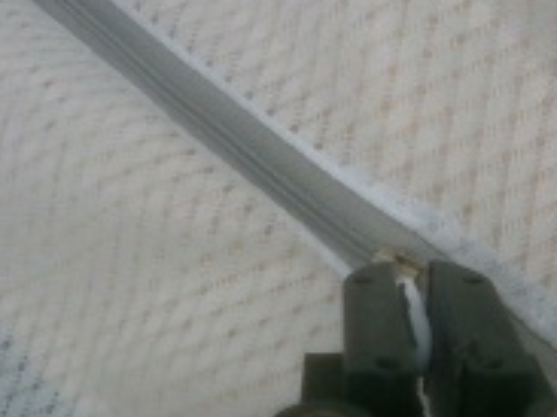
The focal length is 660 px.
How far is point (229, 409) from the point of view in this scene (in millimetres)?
145

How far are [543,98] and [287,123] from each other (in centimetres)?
6.3

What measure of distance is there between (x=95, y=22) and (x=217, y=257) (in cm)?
8.4

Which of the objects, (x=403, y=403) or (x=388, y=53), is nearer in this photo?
(x=403, y=403)

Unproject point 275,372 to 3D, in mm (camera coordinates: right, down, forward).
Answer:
(0, 36, 144)

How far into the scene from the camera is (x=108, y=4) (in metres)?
0.202

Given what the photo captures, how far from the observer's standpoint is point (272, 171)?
16.8 cm

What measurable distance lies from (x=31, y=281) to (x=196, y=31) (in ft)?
0.262

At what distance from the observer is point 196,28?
7.49 inches

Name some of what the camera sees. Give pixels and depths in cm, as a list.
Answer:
- closed zipper [168,89]: 18.6 cm

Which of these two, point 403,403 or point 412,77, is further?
point 412,77

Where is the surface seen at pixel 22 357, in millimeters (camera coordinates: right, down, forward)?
(-64, 38, 172)

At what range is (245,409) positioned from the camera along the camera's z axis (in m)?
0.144

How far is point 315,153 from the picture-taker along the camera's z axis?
0.546ft

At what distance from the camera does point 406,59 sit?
0.533ft

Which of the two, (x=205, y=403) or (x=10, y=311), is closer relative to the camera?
(x=205, y=403)

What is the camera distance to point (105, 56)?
0.642 ft

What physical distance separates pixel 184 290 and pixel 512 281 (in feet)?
0.256
